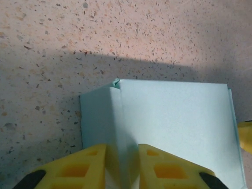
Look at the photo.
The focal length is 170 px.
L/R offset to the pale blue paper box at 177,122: 3.7 cm right
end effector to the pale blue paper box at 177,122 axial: 2.7 cm
